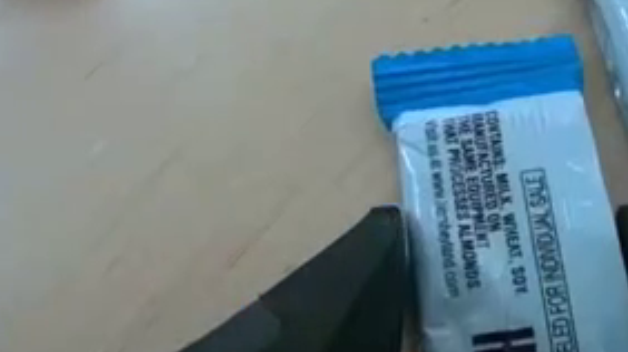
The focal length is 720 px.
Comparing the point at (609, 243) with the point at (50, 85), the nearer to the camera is the point at (609, 243).
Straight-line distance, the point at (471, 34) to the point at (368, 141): 2.6 centimeters.
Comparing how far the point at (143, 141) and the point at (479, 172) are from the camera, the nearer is the point at (479, 172).
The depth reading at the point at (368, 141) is 11.8 centimeters.
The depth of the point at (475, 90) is 10.9 centimeters.
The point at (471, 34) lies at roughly 12.0 centimeters from the camera.
